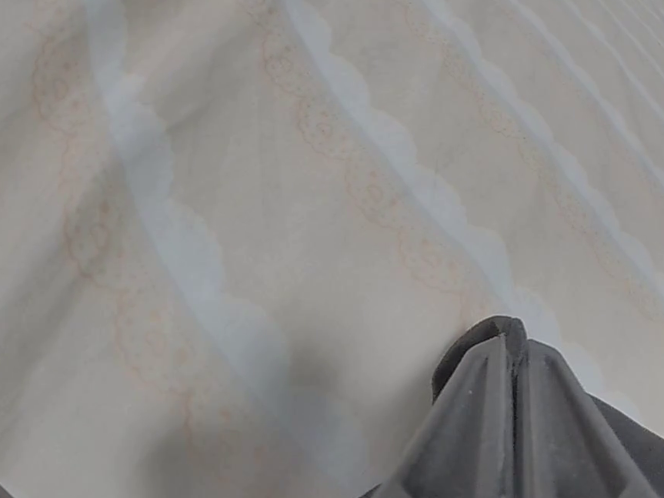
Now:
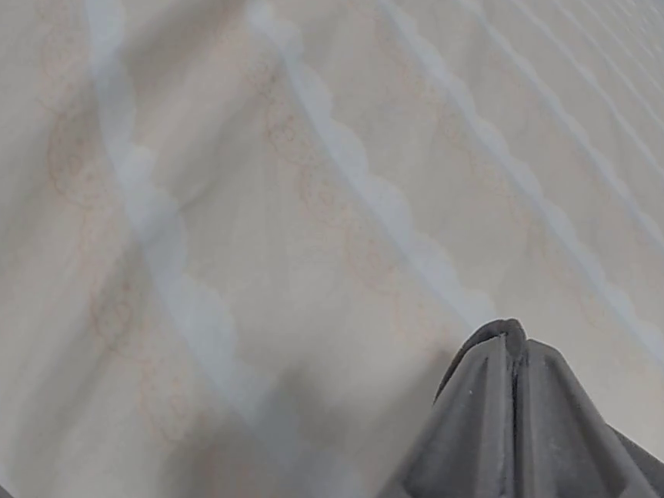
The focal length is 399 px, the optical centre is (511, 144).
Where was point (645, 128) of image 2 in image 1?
[655, 86]
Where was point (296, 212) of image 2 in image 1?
[292, 140]
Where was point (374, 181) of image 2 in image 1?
[376, 114]
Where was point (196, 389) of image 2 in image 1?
[176, 323]
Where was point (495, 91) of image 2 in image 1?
[501, 38]
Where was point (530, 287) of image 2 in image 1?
[542, 230]
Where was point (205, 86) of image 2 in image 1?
[200, 16]
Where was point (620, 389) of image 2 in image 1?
[639, 341]
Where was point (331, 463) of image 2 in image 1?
[325, 411]
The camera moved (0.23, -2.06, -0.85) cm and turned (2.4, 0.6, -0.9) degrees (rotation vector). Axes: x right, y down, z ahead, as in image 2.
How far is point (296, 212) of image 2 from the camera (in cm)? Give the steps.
Match in image 1: (292, 140)
Lens distortion: too large to triangulate
Depth by eye ~ 12.7 cm
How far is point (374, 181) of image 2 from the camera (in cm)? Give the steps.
Match in image 1: (376, 114)
Lens distortion: small
Without the rotation = (376, 114) rotated by (-2.4, -0.6, 0.9) degrees = (372, 129)
Parallax in y = 129 - 181 = -52 px
Pixels from centre = 129 - 144 = -15 px
Depth = (focal length * move down - pixels from centre * move ahead) / parallax = (399 * (-2.06) - (-15) * (-0.85)) / (-52) = (-821.94 - 12.75) / (-52) = -834.69 / (-52) = 16.1 cm
